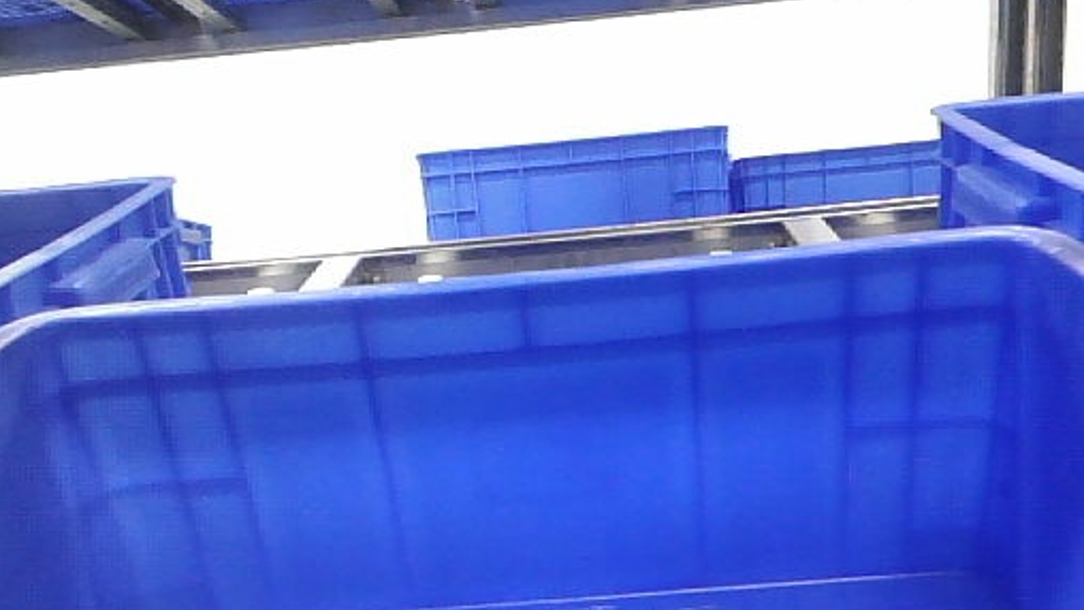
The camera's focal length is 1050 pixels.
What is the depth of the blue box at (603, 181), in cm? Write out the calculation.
Actual span ≈ 42.3 cm
Endpoints: (424, 198), (726, 170)
Apparent span = sqrt((726 - 424)^2 + (198 - 170)^2) = 303 px
Depth = focal length * actual span / apparent span = 1050 * 42.3 / 303 = 146.6 cm
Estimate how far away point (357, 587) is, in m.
0.496
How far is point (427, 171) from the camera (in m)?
1.468
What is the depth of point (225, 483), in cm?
47.2
